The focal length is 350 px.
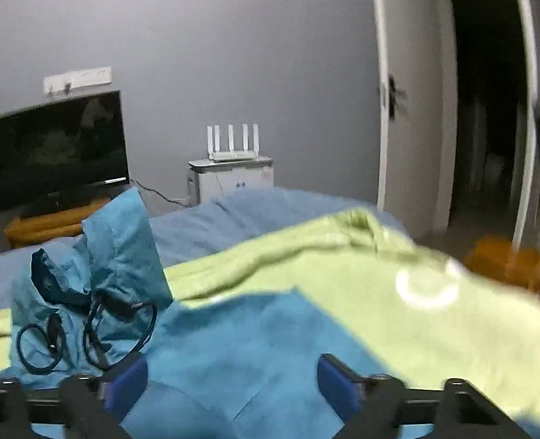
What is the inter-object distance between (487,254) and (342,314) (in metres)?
0.83

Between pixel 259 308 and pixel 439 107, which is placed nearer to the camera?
pixel 259 308

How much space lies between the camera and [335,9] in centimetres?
200.7

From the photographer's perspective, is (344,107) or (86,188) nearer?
(86,188)

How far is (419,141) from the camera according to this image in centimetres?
228.0

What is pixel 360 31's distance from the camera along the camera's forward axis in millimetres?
2107

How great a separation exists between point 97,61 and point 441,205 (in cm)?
260.2

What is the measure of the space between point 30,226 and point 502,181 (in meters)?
4.14

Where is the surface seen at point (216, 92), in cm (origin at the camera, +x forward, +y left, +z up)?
(184.9, 27.7, 71.0)

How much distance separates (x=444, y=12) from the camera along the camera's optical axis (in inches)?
88.60

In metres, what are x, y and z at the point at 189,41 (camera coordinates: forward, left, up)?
(1.731, 0.406, 0.998)

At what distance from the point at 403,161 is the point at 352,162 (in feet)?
1.11

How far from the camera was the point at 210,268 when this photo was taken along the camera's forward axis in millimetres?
592

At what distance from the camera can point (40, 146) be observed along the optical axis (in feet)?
4.66

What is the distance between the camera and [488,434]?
0.06 m

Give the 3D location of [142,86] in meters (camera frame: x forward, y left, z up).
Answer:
(1.688, 0.648, 0.725)

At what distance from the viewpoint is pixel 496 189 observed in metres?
3.30

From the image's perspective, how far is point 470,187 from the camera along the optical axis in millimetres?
3179

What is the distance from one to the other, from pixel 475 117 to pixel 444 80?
2.963 feet

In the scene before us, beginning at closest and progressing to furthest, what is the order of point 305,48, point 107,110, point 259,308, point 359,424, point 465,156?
point 359,424
point 259,308
point 107,110
point 305,48
point 465,156

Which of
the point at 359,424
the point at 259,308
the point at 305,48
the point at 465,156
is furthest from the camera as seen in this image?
the point at 465,156

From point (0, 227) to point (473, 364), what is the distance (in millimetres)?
2039

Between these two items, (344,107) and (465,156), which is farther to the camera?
(465,156)
